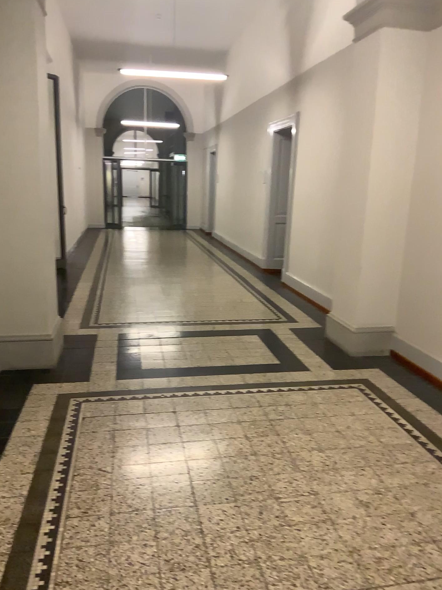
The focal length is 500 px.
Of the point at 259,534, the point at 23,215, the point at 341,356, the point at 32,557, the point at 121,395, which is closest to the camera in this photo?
the point at 32,557

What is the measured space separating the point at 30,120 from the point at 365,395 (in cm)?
321

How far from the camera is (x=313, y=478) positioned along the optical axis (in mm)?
2633

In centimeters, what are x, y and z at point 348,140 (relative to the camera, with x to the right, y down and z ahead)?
(118, -142, 457)

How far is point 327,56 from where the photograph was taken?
4820 millimetres

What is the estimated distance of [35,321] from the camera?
4017mm

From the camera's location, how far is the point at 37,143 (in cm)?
372

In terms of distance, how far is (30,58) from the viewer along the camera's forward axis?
11.7ft

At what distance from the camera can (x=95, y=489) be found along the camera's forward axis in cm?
248

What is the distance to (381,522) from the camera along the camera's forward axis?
231cm

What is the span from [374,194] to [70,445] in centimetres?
320

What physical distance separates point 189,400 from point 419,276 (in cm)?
223

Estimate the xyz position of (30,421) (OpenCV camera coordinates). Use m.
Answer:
(-1.20, 0.80, 3.13)

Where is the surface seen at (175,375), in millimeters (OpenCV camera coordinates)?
(-363, 640, 3972)

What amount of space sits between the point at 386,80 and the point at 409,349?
7.48ft

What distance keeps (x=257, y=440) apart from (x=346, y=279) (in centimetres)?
219

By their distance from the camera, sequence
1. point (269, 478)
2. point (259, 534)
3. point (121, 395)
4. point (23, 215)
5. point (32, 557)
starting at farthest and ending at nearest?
point (23, 215)
point (121, 395)
point (269, 478)
point (259, 534)
point (32, 557)

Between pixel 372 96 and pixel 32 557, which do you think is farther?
pixel 372 96

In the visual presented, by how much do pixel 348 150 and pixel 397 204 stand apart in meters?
0.72

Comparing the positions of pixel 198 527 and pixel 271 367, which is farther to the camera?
pixel 271 367

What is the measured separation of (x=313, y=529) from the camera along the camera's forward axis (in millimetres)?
2245

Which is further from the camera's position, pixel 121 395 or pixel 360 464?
pixel 121 395

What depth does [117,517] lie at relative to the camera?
2.28 meters
